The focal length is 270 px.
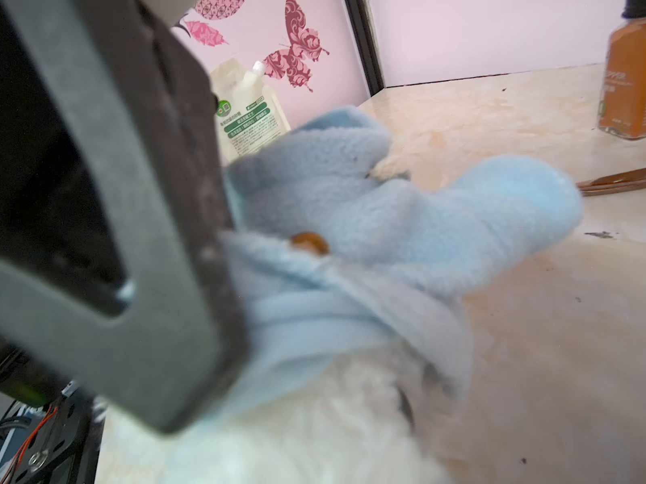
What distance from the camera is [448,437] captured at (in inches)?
6.25

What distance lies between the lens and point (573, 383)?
15.5 cm

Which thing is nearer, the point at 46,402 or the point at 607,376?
the point at 607,376

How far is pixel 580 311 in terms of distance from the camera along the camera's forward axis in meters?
0.177

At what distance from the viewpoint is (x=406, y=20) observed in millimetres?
584

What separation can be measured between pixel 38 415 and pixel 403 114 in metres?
0.653

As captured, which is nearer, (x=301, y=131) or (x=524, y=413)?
(x=301, y=131)

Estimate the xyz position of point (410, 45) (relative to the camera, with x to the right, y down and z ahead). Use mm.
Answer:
(198, -417, 608)

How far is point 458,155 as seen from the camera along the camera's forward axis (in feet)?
1.135

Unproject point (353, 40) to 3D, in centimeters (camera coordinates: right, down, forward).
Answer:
(7.6, -48.2, 67.5)

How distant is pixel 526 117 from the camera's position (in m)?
0.347

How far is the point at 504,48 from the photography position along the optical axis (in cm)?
47.7

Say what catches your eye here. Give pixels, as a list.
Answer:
- light blue fleece shirt [393, 218]

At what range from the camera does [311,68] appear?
2.123 feet

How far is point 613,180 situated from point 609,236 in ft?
0.196

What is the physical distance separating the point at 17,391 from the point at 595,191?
1.803ft

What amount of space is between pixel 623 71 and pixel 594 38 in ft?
0.794
